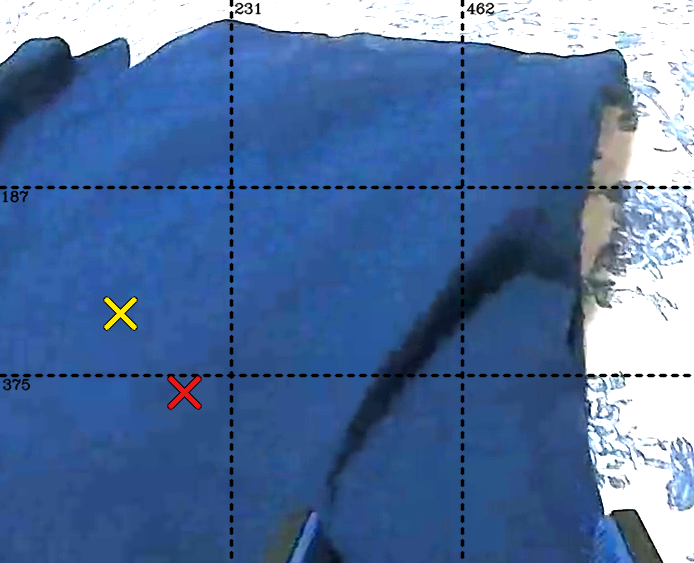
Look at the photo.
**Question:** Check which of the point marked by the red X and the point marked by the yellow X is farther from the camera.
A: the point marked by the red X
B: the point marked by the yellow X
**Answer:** B

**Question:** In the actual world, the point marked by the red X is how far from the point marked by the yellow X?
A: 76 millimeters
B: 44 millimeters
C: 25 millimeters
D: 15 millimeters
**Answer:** B

